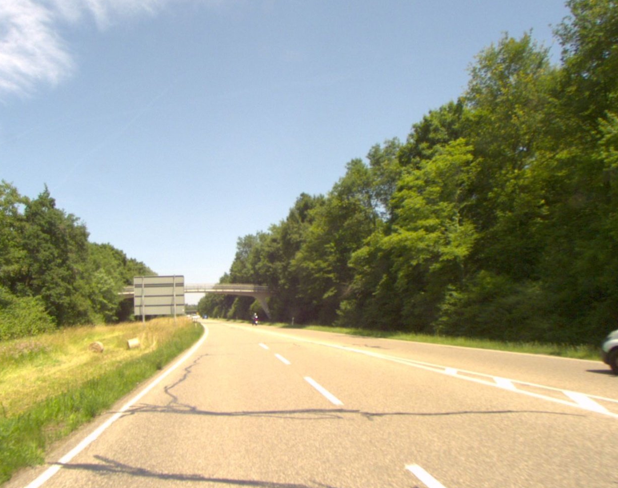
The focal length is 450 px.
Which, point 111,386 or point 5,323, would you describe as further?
point 5,323

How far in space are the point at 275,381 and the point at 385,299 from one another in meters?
27.1

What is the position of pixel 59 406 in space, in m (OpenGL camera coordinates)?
(-4.31, -2.76, -6.92)

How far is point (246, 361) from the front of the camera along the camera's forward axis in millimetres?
14626

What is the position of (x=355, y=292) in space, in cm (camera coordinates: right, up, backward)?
(421, -491, -4574)

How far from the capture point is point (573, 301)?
72.8 feet

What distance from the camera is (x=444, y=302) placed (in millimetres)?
29618

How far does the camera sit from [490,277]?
25.7m

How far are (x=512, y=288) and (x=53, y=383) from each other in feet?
73.3

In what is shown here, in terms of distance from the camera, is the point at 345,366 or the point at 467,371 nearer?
the point at 467,371

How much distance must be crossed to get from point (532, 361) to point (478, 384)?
619 centimetres

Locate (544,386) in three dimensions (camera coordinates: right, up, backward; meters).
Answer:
(4.69, -2.97, -9.94)

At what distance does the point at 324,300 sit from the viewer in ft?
163

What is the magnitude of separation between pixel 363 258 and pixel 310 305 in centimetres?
1426

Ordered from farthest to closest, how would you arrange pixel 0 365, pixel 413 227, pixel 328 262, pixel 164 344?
pixel 328 262 → pixel 413 227 → pixel 164 344 → pixel 0 365

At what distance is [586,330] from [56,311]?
133 feet

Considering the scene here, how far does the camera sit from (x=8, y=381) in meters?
10.6

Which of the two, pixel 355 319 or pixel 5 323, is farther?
pixel 355 319

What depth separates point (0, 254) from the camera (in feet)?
107

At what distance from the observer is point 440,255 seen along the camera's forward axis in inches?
1362

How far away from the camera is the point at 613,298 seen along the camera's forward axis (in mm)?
20501

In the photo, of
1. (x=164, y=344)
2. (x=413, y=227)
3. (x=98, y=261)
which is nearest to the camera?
(x=164, y=344)

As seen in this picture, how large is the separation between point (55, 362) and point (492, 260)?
25.3m
